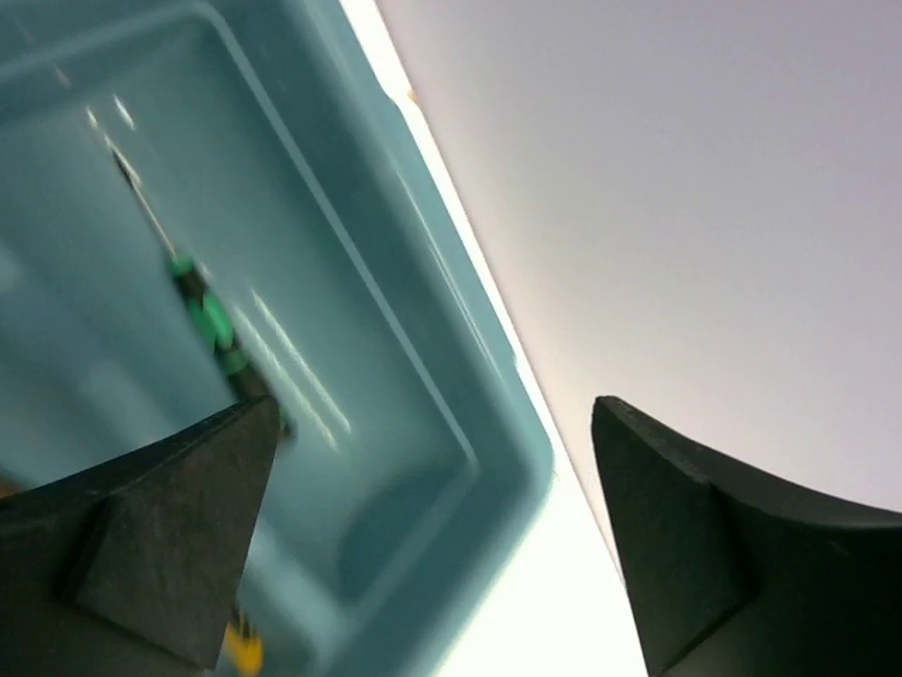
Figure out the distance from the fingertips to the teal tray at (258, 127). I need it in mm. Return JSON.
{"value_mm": 139}
